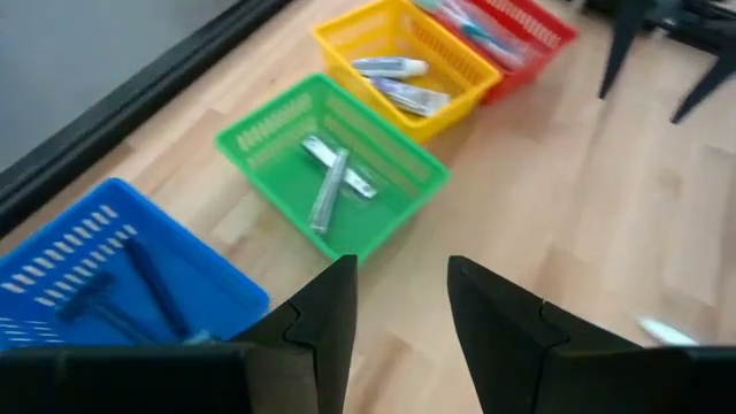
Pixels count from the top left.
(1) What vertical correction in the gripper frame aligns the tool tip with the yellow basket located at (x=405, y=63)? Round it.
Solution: Up 7 cm
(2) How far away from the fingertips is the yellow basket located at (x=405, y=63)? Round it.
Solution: Roughly 33 cm
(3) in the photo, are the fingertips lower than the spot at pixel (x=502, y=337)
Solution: No
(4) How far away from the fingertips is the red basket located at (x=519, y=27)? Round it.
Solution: Roughly 42 cm
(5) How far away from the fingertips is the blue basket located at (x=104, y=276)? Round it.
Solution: Roughly 27 cm
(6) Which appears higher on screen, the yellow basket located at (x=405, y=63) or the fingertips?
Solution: The yellow basket located at (x=405, y=63)
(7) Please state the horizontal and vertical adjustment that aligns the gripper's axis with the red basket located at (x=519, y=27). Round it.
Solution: Right 16 cm, up 11 cm
